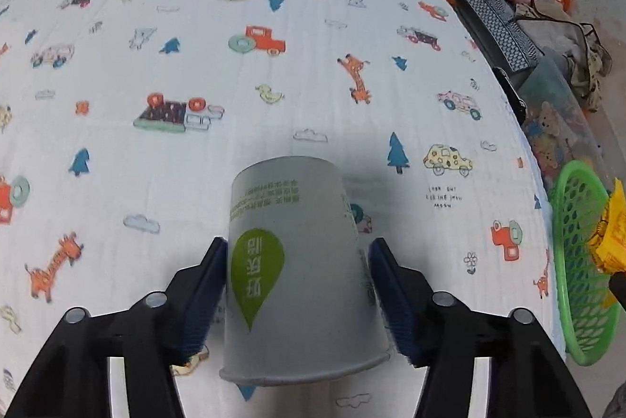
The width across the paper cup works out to 53 mm.
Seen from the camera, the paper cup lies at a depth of 92 mm.
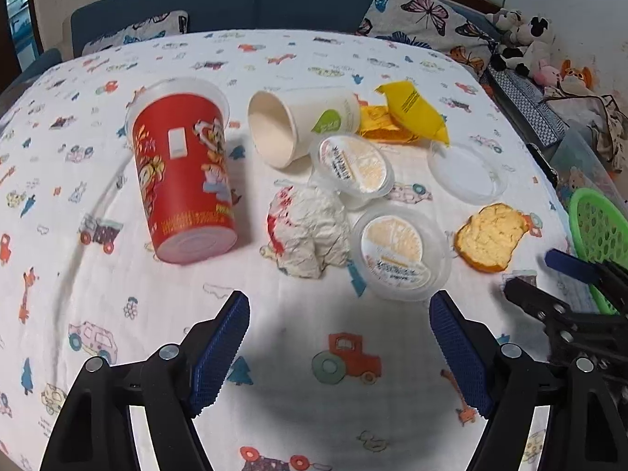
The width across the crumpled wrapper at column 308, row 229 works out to 49 mm.
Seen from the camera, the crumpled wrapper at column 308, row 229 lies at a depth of 165 mm.
